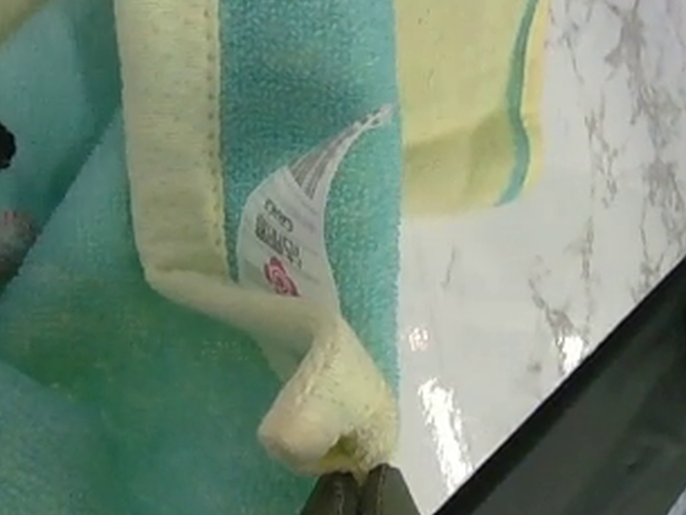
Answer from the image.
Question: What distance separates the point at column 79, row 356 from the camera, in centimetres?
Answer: 15.5 centimetres.

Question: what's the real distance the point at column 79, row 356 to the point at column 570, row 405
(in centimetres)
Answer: 25.0 centimetres.

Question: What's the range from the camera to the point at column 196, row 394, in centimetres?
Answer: 15.1 centimetres.

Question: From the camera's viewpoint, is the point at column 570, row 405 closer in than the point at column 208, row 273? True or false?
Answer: False.

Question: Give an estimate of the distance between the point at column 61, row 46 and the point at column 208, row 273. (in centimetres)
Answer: 5.6 centimetres.

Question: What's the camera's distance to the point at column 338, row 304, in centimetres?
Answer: 14.2 centimetres.

